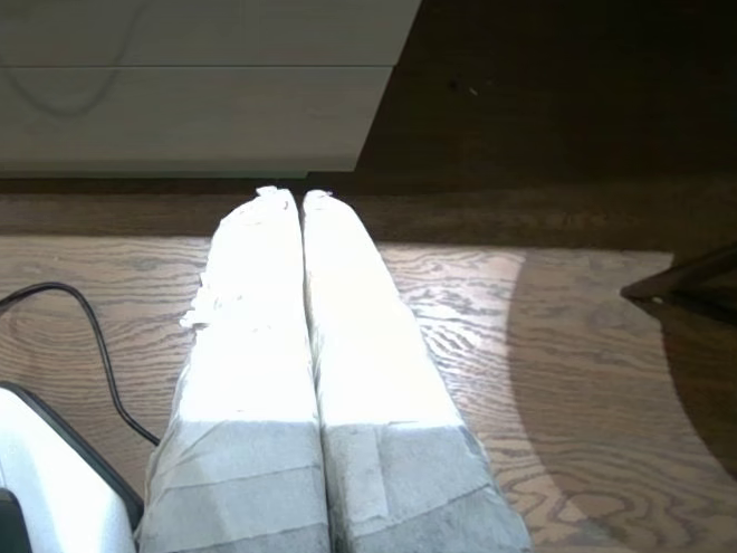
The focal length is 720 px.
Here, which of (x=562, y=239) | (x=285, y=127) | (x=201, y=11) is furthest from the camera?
(x=562, y=239)

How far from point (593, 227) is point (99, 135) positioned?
62.3 centimetres

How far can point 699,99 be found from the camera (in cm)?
104.7

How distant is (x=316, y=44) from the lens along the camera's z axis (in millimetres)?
604

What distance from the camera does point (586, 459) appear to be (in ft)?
3.02

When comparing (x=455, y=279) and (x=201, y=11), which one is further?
(x=455, y=279)

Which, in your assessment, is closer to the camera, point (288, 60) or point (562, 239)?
point (288, 60)

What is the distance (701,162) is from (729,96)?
0.11m

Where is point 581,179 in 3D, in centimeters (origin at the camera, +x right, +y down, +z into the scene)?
(26.7, -12.6, 99.4)

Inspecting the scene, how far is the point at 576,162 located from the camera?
998 millimetres

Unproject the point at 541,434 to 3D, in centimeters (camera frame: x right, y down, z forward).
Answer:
(19.9, 18.8, 91.6)

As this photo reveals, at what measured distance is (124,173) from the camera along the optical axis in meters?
0.83

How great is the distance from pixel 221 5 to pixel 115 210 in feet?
1.40

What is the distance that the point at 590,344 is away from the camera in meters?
0.95

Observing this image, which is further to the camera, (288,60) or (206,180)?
(206,180)

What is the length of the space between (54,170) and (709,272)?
28.83 inches

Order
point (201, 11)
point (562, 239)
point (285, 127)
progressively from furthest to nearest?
point (562, 239) → point (285, 127) → point (201, 11)

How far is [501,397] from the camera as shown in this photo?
36.04 inches

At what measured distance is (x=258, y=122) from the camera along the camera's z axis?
73.1 cm

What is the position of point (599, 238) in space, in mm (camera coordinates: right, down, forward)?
(284, -49, 979)

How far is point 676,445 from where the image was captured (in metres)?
0.94

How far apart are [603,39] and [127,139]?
0.67 meters

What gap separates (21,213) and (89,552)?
18.91 inches
